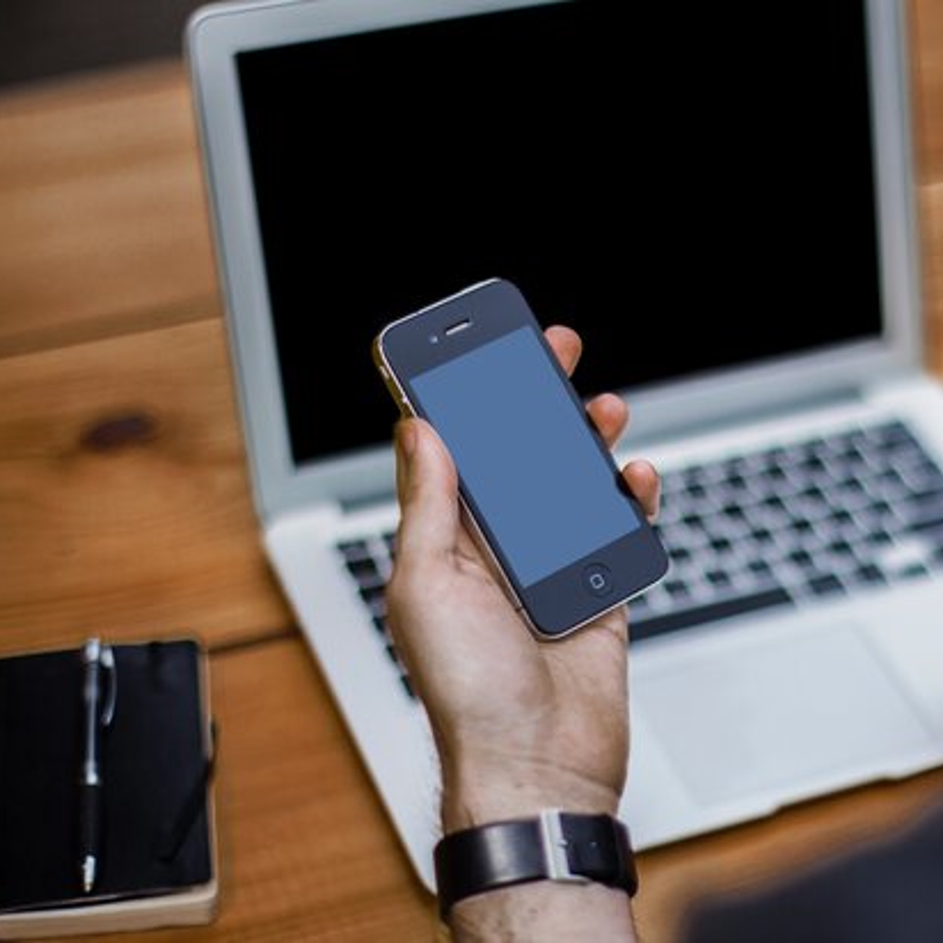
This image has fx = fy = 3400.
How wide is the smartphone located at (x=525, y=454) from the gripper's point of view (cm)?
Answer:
5.4cm or so.
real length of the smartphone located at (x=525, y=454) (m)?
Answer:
0.129m, roughly.
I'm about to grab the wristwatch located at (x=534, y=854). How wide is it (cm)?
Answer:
Just about 2.1cm.
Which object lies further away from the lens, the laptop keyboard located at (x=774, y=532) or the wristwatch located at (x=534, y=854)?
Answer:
The laptop keyboard lies farther out.
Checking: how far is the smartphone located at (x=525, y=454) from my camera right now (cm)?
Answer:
It's 124.8cm away.
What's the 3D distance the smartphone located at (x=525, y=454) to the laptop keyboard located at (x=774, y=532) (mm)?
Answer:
About 149mm apart.
